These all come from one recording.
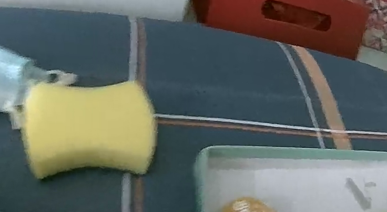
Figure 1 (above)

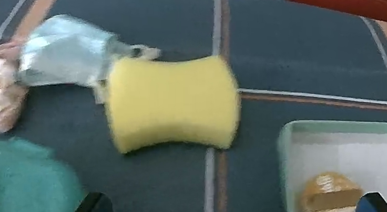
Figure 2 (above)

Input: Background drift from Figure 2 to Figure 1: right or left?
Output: Left
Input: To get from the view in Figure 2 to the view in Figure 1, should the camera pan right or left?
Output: Right
